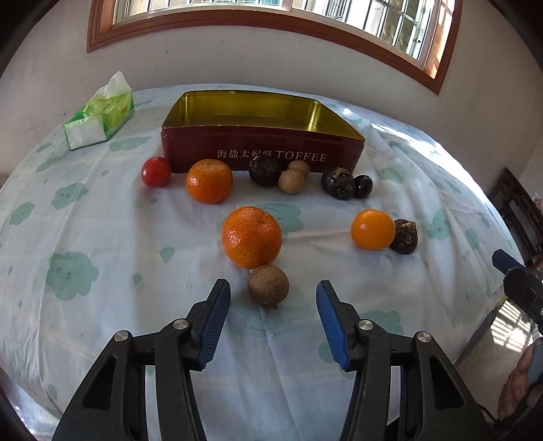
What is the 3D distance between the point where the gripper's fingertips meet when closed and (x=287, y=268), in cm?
2.2

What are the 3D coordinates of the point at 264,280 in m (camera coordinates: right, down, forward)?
(-0.005, 0.029, 0.116)

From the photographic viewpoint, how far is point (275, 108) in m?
0.330

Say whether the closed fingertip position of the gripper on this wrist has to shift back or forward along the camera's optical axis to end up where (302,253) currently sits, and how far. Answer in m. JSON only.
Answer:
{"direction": "forward", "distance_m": 0.028}

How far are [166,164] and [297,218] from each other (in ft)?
0.441

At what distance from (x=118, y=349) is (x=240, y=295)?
3.35 inches

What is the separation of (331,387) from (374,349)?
62 mm

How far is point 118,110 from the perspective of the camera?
238 mm

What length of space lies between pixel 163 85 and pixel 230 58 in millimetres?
262

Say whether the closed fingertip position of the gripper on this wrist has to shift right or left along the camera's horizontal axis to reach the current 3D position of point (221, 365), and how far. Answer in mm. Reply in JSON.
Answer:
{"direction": "left", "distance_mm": 28}

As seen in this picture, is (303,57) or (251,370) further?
(303,57)

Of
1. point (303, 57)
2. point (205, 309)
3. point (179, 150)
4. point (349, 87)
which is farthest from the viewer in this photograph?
point (349, 87)

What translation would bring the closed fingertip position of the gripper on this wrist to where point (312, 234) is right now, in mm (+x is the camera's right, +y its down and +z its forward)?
(34, -31, 43)

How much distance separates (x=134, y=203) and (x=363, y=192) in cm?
23.5

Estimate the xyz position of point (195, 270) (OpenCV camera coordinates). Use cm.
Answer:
(-5.3, 2.8, 13.4)

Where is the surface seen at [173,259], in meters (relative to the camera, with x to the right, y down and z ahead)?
(-0.070, 0.021, 0.136)

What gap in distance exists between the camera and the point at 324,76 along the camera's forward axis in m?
0.604

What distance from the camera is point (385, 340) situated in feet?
0.210

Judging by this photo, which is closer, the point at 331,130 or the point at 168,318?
the point at 168,318

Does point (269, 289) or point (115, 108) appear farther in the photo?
point (115, 108)

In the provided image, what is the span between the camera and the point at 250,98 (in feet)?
1.006

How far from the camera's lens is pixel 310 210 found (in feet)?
0.631

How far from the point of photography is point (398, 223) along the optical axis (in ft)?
0.573

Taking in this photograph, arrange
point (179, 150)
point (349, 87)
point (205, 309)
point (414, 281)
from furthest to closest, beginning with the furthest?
point (349, 87), point (179, 150), point (414, 281), point (205, 309)

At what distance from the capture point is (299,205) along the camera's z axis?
0.639 feet

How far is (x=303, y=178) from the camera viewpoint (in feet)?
0.647

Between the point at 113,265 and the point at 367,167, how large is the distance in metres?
0.324
